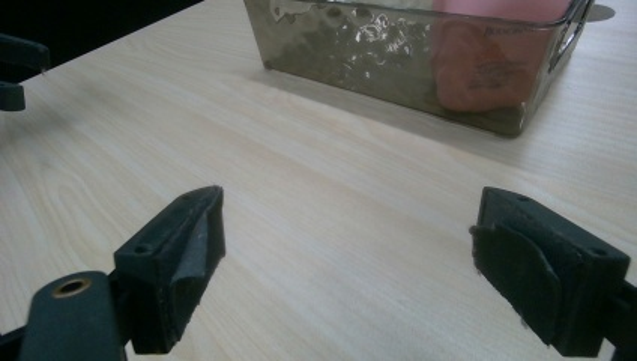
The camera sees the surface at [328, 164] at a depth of 23.2cm.
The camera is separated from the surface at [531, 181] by 19.5cm.
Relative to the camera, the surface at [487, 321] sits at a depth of 14.6cm.
